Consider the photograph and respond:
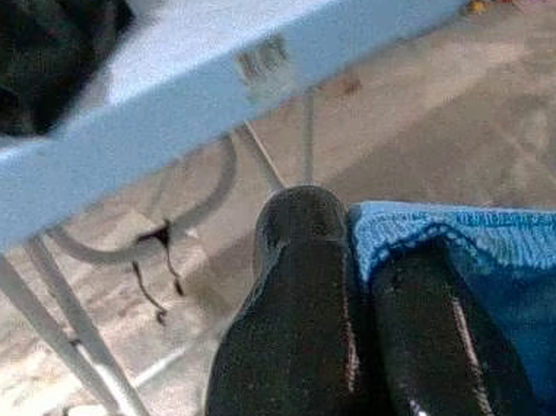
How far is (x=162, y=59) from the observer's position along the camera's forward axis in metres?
0.361

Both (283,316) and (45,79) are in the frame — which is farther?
(45,79)

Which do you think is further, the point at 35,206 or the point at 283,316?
the point at 35,206

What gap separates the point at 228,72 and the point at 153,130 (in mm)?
55

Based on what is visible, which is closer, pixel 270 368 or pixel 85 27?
pixel 270 368

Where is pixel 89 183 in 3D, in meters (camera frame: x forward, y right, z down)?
(0.325, -0.101, -0.014)

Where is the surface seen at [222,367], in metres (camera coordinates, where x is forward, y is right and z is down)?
(0.065, -0.006, 0.017)

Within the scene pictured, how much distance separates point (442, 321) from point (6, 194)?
29.0 centimetres

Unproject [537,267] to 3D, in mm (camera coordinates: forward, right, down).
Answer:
(82, 37, 8)

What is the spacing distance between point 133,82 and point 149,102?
19mm

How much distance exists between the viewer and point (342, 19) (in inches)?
14.78

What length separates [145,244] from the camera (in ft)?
2.659

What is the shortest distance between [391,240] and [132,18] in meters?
0.437

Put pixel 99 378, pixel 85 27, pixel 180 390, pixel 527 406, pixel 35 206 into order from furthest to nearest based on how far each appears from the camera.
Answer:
pixel 180 390
pixel 99 378
pixel 85 27
pixel 35 206
pixel 527 406

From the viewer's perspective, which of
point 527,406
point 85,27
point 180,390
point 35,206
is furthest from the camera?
point 180,390

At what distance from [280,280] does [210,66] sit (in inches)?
11.28

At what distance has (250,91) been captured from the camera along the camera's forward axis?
0.355 m

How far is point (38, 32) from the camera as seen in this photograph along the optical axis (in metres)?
0.391

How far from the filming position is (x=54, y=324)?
726mm

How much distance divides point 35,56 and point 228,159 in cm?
50.6

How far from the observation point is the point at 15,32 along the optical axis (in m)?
0.387

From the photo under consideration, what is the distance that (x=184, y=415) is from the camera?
1.078 metres

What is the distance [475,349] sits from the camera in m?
0.061
